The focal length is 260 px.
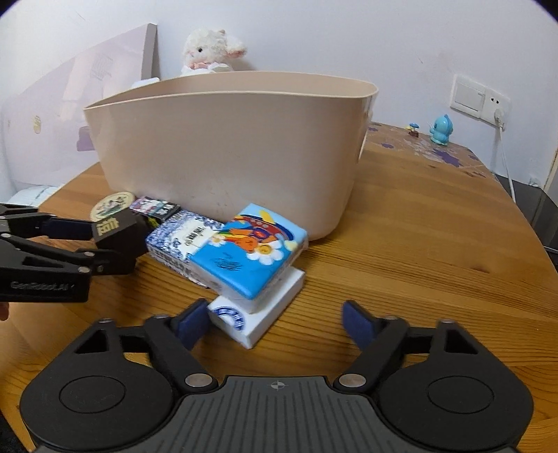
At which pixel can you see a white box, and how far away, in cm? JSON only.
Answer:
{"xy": [258, 314], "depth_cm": 14.8}

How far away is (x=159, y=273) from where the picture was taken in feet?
0.624

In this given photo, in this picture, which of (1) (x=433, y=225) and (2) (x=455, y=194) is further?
(2) (x=455, y=194)

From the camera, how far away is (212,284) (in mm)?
151

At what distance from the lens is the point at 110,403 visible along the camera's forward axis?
0.041 meters

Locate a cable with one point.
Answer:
(504,157)

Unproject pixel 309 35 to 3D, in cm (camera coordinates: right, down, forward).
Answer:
(7.0, -48.8, 46.1)

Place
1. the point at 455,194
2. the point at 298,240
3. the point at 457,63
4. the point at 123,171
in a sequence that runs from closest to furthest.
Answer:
the point at 298,240 < the point at 123,171 < the point at 455,194 < the point at 457,63

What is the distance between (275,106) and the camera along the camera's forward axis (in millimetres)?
132

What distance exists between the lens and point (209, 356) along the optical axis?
0.464 feet

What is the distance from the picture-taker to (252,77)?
0.307 m

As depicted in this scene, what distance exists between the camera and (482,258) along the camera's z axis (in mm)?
207

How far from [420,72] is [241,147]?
1.854 ft

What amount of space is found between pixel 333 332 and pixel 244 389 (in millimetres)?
112

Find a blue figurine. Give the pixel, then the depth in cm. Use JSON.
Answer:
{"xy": [440, 130], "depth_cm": 46.0}

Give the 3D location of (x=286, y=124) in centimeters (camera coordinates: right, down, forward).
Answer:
(0.4, -6.9, 13.9)

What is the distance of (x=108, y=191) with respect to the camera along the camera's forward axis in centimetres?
29.5

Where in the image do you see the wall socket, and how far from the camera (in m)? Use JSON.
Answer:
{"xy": [478, 98], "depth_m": 0.415}

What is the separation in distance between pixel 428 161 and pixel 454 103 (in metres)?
0.264

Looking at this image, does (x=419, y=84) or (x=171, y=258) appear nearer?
(x=171, y=258)

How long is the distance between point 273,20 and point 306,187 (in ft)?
1.881
